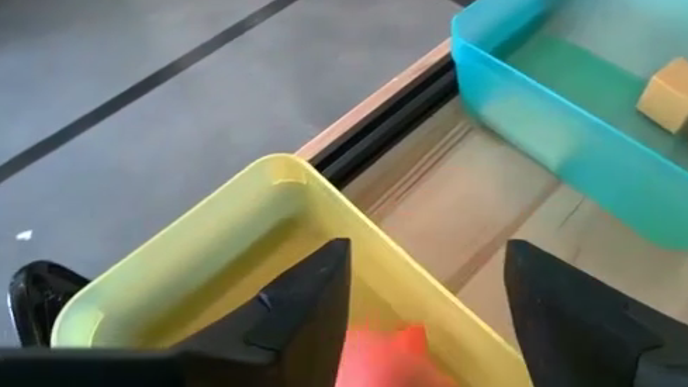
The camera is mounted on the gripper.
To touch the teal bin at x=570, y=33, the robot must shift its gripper 12.3 centimetres right, 4.5 centimetres up and 26.7 centimetres forward.
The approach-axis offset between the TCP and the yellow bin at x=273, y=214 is 13.4 centimetres.
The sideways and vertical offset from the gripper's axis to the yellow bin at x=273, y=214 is 7.7 centimetres left and 4.7 centimetres down.
